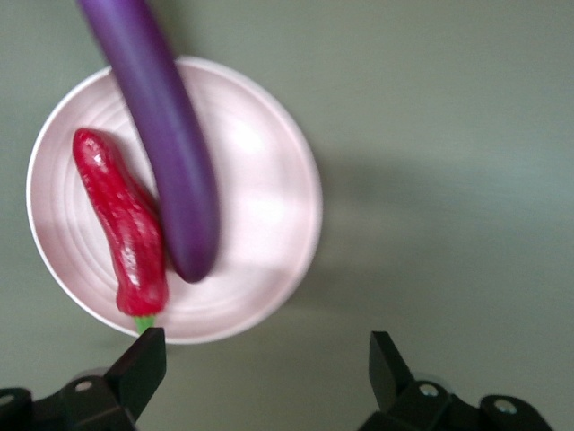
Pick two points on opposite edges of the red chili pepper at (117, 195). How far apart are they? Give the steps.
Real size ≈ 13.2 cm
Edge pixels: (99, 130), (153, 316)
Size in pixels = √((153 - 99)² + (316 - 130)²) = 194 px
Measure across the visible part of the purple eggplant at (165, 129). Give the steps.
Real size ≈ 3.5 cm
Edge pixels: (141, 139), (197, 118)
Size in pixels = √((197 - 141)² + (139 - 118)²) = 60 px
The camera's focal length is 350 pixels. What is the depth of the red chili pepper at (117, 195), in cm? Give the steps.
Distance from the camera = focal length × real size / size in pixels = 350 × 13.2 / 194 = 23.8 cm
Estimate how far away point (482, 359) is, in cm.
29.9
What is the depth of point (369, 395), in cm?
30.2
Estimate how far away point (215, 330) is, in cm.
25.9
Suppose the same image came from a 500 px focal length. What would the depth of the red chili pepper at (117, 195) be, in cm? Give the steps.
Distance from the camera = focal length × real size / size in pixels = 500 × 13.2 / 194 = 34.0 cm
